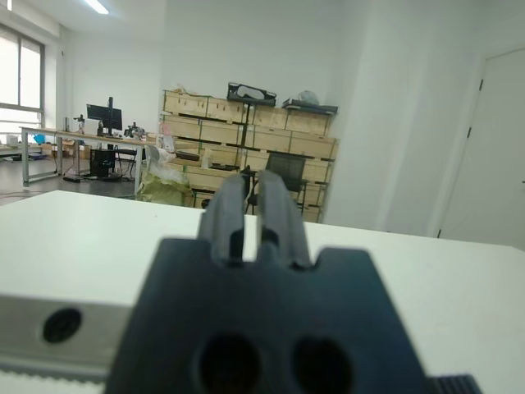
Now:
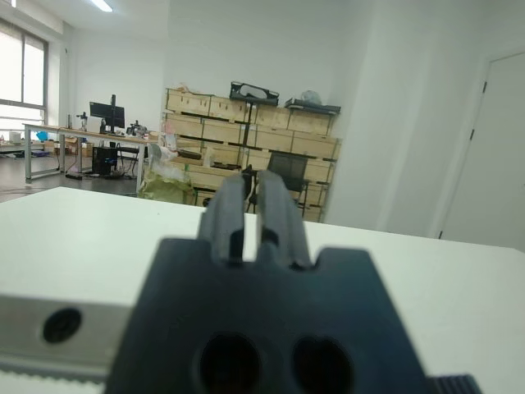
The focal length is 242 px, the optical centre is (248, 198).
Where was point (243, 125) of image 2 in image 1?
[241, 126]
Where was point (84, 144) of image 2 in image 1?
[81, 147]
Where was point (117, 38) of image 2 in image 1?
[114, 41]
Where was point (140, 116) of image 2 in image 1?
[138, 118]
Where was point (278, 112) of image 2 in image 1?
[276, 113]
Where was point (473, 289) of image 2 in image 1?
[472, 288]
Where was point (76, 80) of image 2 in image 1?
[73, 82]
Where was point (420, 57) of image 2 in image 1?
[416, 56]
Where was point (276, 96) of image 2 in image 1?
[274, 97]
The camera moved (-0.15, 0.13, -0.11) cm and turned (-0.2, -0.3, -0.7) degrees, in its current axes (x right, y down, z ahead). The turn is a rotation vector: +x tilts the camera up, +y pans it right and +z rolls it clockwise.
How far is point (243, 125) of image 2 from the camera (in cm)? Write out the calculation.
Match in image 1: (241, 126)
Lens distortion: small
With the camera's turn undone = (241, 126) rotated by (0.2, 0.3, 0.7) degrees = (243, 125)
Disparity in x = 243 - 243 = 0 px, too small to triangulate
Depth by eye ≈ 277.5 cm
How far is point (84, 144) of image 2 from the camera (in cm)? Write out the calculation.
Match in image 1: (81, 147)
Lens distortion: small
With the camera's turn undone = (81, 147) rotated by (0.2, 0.3, 0.7) degrees = (83, 144)
Disparity in x = 83 - 84 = -1 px, too small to triangulate
Depth by eye ≈ 414.8 cm
